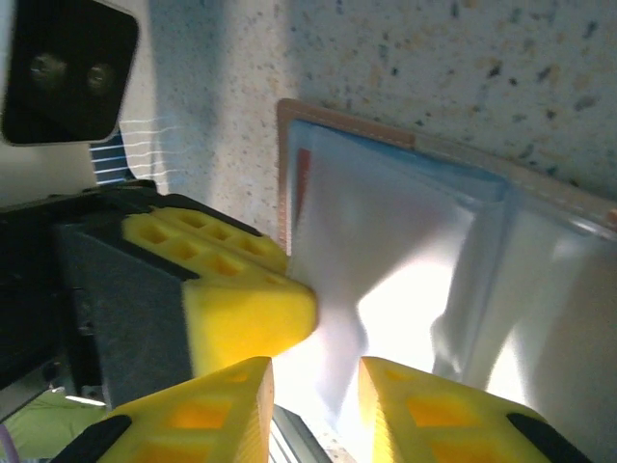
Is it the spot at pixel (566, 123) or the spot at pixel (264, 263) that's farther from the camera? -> The spot at pixel (264, 263) lies farther out.
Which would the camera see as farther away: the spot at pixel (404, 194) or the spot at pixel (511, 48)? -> That would be the spot at pixel (404, 194).
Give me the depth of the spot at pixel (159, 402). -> About 6.8 cm.
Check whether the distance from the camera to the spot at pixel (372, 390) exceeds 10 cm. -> Nope
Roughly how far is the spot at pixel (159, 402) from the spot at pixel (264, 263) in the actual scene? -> About 5.8 cm apart.
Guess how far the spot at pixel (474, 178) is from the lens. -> I'd say 7.7 cm.
